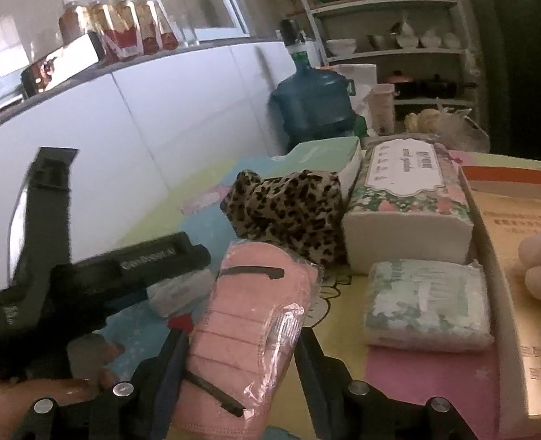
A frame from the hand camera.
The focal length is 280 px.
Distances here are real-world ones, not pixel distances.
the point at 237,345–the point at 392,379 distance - 90 mm.
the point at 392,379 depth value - 122 mm.
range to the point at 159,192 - 495 mm.
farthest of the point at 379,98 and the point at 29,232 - The point at 379,98.
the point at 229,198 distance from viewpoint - 231 mm.
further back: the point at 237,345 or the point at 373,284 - The point at 373,284.
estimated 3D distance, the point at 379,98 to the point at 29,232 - 1361 mm.
